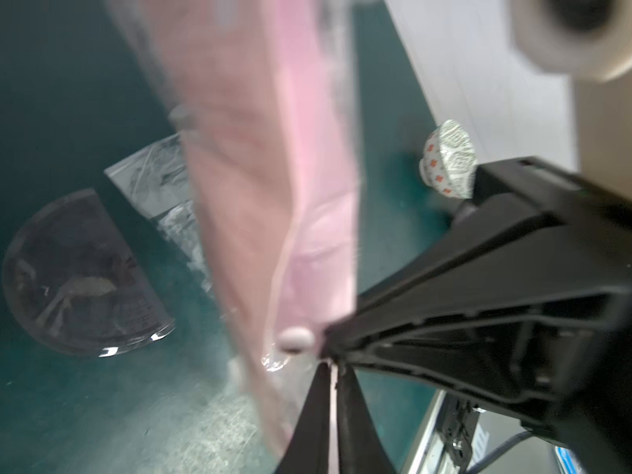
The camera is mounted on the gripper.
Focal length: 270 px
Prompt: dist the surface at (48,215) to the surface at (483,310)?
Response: Just about 22.2 cm.

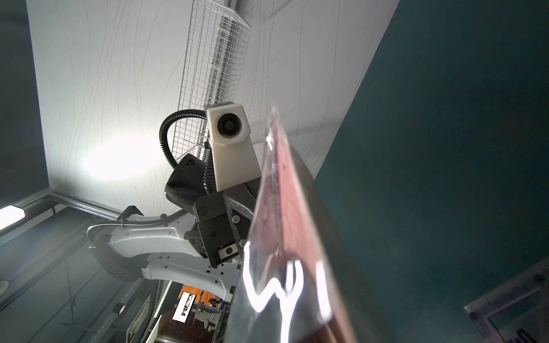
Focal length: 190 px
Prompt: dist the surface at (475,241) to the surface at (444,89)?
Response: Just about 17.2 cm.

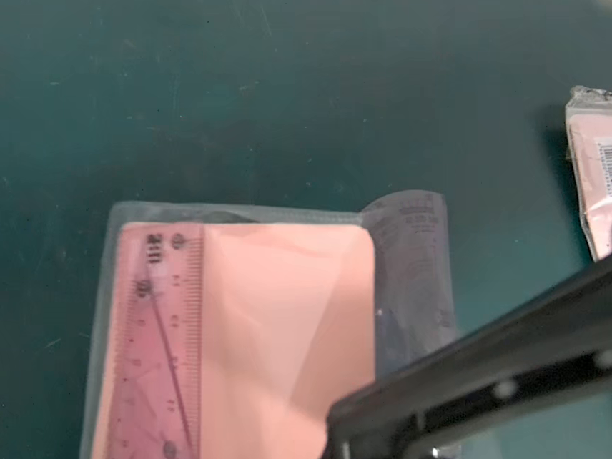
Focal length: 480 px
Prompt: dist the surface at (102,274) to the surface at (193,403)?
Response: Just about 6.9 cm.

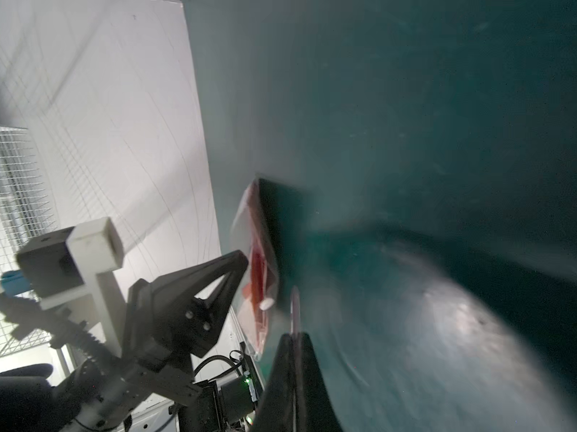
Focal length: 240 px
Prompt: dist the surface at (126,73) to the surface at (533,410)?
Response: Just about 70.3 cm.

